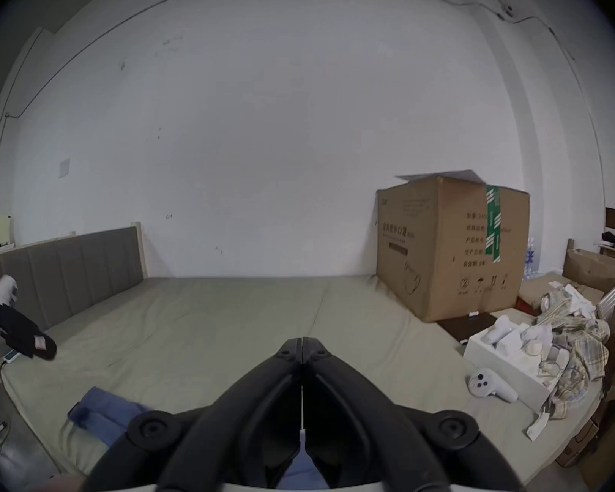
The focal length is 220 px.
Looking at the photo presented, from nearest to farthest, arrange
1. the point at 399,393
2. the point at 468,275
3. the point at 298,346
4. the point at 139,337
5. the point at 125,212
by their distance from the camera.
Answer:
1. the point at 298,346
2. the point at 399,393
3. the point at 139,337
4. the point at 468,275
5. the point at 125,212

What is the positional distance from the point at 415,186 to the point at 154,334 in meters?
1.06

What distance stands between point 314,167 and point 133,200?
123.1 centimetres

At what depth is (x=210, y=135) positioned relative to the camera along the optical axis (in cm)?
109.3

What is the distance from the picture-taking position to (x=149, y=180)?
1120 millimetres

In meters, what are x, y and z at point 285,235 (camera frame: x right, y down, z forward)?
(-0.124, -0.059, 1.200)

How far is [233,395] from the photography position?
0.06m

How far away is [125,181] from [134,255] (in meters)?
0.55

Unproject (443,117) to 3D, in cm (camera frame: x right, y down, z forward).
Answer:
(89.9, -84.5, 107.5)

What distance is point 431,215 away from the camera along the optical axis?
0.63 meters

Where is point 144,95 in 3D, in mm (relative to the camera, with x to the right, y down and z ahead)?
(-1172, -1116, 1012)

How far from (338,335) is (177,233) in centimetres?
112.6

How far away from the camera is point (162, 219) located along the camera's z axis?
116.5cm

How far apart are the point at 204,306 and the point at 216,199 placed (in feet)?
2.09

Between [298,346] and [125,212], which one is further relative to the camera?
[125,212]

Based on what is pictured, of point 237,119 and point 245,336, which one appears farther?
point 237,119

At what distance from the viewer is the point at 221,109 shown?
3.502ft

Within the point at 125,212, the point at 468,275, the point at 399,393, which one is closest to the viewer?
the point at 399,393

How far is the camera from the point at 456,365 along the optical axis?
412 millimetres

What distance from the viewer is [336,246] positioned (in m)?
1.22

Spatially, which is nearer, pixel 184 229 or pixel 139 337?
pixel 139 337

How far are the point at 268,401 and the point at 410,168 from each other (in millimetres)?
1355

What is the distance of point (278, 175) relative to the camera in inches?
45.10
